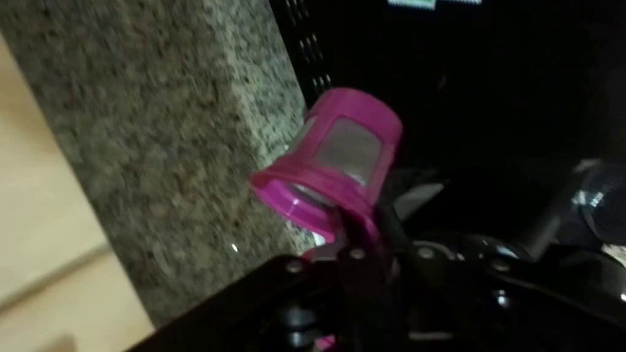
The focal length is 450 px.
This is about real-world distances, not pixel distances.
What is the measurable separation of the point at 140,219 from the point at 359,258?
38.0 centimetres

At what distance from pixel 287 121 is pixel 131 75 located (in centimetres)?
19.7

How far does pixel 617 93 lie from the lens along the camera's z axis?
0.30 metres

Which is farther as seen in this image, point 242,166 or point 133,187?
point 242,166

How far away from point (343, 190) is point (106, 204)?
351 mm

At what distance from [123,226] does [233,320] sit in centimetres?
38.4

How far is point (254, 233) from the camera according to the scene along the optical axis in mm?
542

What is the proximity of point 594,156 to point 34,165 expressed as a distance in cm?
33.9

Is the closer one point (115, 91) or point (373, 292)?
point (373, 292)

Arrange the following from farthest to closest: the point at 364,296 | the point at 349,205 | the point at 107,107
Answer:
the point at 107,107 > the point at 349,205 > the point at 364,296

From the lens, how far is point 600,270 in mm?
450

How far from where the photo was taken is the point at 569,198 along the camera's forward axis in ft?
1.69

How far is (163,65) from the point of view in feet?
1.54

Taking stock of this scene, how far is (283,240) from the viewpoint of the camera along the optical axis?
57.1 cm

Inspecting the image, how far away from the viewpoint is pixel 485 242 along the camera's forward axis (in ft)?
1.43

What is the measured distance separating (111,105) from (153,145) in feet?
0.18

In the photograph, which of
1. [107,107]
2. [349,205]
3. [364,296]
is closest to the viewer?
[364,296]

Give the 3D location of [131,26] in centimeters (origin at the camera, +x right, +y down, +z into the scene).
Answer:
(-18.2, -15.1, 45.0)

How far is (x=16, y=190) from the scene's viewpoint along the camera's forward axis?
0.15 meters

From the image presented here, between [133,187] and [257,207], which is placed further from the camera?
[257,207]

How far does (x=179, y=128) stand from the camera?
0.48 m

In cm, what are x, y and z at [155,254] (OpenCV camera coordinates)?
(-16.5, 8.2, 46.1)

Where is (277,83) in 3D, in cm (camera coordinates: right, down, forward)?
(-4.4, -11.5, 56.4)
